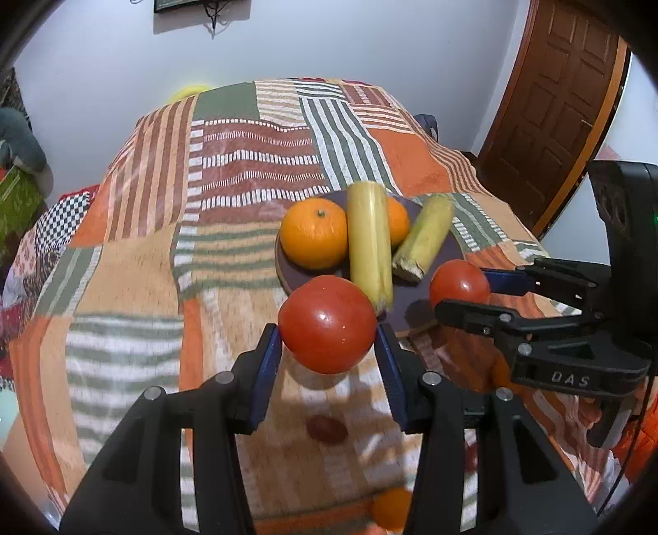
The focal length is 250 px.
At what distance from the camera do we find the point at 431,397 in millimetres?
67

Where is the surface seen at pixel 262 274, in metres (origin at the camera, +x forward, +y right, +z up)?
(0.228, -0.062, -0.008)

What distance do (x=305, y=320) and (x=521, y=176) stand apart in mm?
2124

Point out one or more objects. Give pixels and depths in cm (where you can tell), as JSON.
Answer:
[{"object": "red tomato", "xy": [327, 323], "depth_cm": 10.1}, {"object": "wooden door", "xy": [559, 107]}, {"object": "small dark red fruit", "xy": [327, 428], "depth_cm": 13.8}, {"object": "dark purple plate", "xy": [411, 299], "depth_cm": 21.5}]

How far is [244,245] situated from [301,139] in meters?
0.214

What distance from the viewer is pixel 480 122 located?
5.226 feet

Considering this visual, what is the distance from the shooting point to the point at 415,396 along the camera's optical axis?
70 mm

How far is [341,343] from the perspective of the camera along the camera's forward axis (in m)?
0.101

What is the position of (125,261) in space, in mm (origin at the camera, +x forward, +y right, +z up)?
(215, -230, 4)

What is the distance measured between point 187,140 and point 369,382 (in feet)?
1.226

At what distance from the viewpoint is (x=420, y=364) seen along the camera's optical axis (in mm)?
85

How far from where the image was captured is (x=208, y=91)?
1.138 feet

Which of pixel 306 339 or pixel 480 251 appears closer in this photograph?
pixel 306 339

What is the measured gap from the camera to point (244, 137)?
31.3cm

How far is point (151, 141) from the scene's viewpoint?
0.273 m

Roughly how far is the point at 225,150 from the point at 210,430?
34.2 centimetres

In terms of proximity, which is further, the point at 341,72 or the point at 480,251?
the point at 341,72

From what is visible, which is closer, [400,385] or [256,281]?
[400,385]
